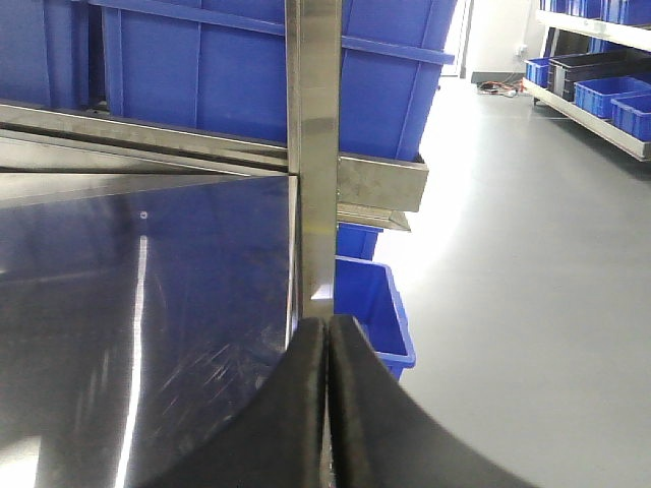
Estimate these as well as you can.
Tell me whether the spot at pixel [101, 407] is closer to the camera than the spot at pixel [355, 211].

yes

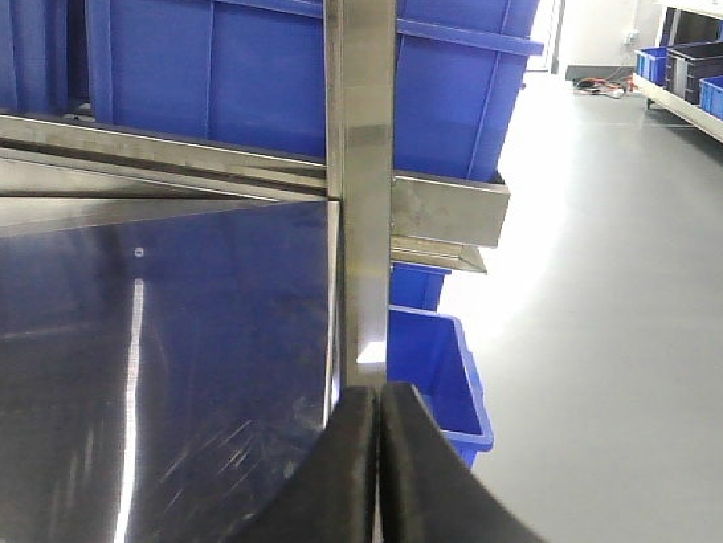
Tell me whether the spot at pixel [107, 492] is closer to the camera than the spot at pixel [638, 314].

yes

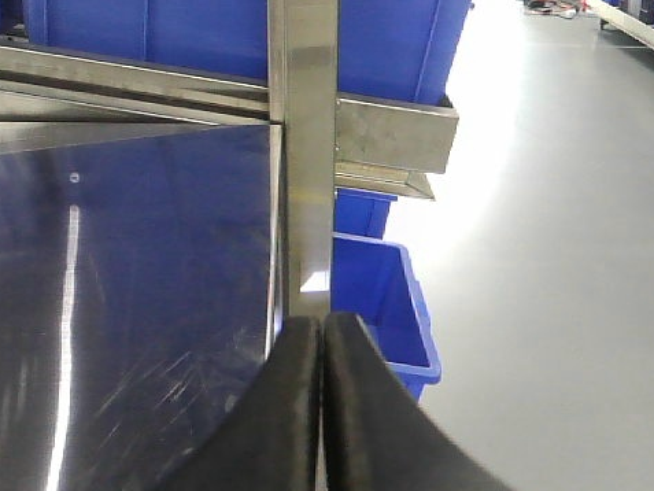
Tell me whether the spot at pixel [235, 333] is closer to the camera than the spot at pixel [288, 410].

no

